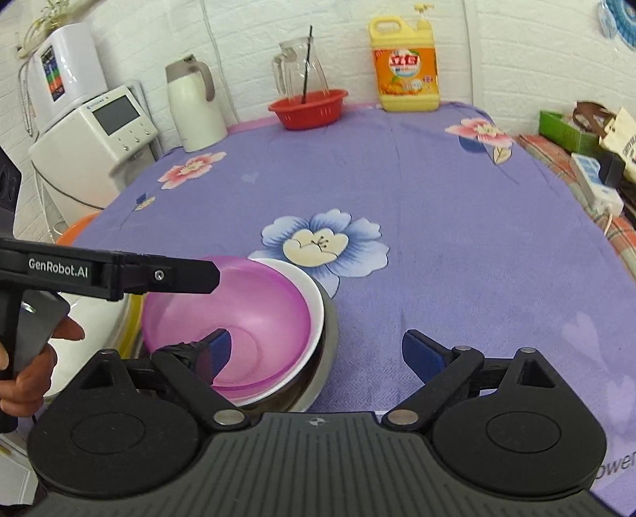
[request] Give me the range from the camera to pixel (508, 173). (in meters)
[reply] Approximately 0.323m.
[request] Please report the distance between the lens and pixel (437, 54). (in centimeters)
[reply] Somewhere near 57.3cm.
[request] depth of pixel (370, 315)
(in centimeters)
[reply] 21.4cm, roughly.
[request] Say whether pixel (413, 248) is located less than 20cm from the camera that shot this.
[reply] no
